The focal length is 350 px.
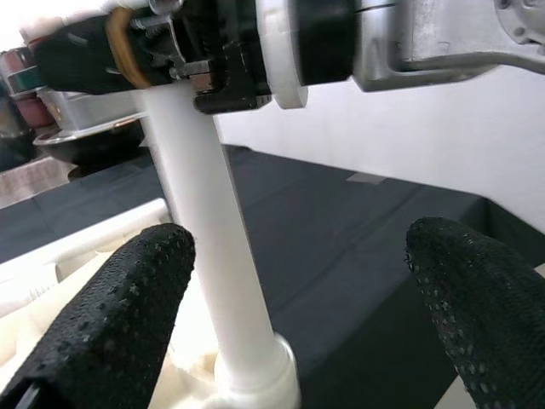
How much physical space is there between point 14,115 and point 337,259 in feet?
3.675

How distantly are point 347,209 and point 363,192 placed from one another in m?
0.053

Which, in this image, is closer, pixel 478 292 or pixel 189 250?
pixel 478 292

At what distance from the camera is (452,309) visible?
77 mm

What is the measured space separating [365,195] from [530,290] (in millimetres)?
419

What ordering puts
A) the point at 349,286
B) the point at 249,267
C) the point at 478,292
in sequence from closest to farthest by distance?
1. the point at 478,292
2. the point at 249,267
3. the point at 349,286

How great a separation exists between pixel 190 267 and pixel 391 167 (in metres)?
0.453

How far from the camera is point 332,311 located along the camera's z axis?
290 mm

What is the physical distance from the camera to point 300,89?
0.133 m

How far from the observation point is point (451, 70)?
112 millimetres

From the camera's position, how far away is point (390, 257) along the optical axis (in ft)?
1.116

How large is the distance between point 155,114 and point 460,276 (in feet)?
0.451

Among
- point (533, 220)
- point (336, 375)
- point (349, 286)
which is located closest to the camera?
point (336, 375)

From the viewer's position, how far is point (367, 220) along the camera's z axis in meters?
0.416

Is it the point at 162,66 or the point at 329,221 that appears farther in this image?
the point at 329,221

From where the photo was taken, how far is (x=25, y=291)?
35.6 cm

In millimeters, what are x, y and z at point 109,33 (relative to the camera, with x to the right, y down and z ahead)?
(-62, -64, 129)

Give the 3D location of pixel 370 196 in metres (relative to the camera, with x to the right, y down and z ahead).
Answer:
(0.130, -0.009, 0.469)

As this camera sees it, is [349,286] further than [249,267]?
Yes

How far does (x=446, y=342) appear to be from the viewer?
0.081m

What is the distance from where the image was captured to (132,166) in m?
0.800

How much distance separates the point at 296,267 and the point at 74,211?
1.540ft

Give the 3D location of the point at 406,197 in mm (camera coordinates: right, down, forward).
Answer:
(172, -8, 452)
